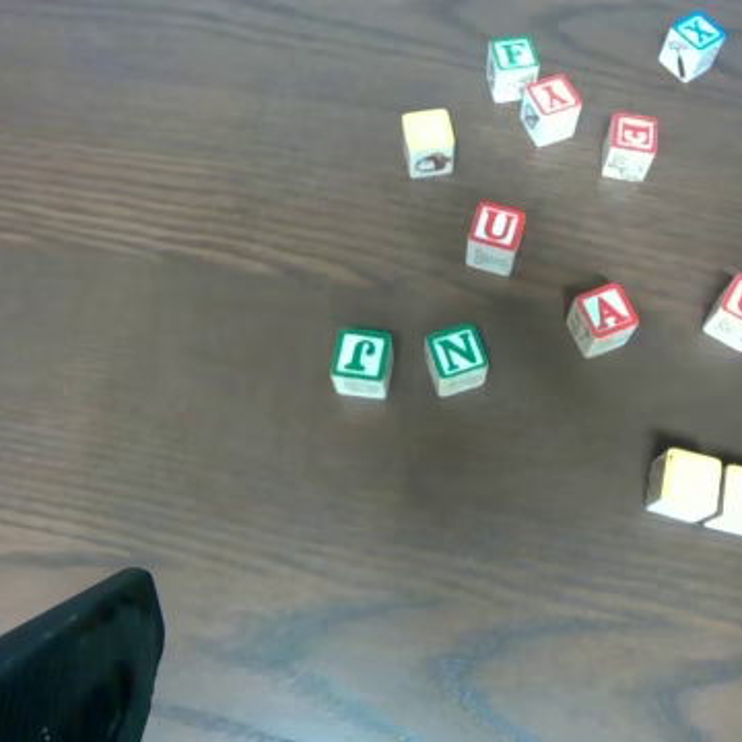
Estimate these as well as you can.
> Quick check: width of the green-lettered cube at (361, 363) (cm)? Return JSON.
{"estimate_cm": 3.1}
> What's the distance from my viewpoint to the green-lettered cube at (361, 363) (cm)? Return JSON.
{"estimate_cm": 37.2}
